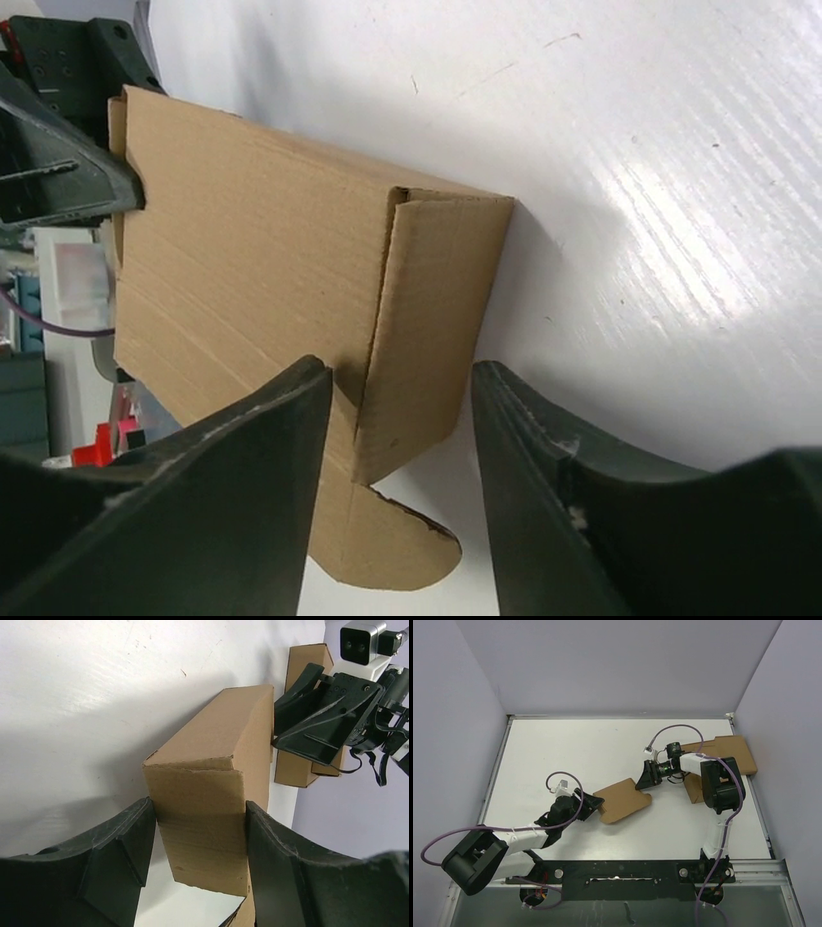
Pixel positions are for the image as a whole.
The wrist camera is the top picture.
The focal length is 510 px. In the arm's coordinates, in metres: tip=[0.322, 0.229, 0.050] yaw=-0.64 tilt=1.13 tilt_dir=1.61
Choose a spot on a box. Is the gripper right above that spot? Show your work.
Box: pixel (257, 244)
Going straight down, the gripper lands at: (399, 367)
Gap right in the image ≈ -0.049 m
Gap up in the image ≈ 0.036 m
Image right, in the arm's axes = (cos(yaw), sin(yaw)) = (cos(-0.64), sin(-0.64)) = (0.802, -0.597)
Image up, in the arm's axes = (-sin(yaw), cos(yaw)) = (0.597, 0.802)
Move = gap right × image right + gap up × image up = -0.049 × (0.802, -0.597) + 0.036 × (0.597, 0.802) = (-0.018, 0.058) m
Goal = tip + move = (0.322, 0.229) + (-0.018, 0.058) = (0.304, 0.287) m
Length of the move = √((-0.018)² + 0.058²) = 0.061 m
Lined up (within 0.02 m)? 0.061 ≥ 0.02, so no
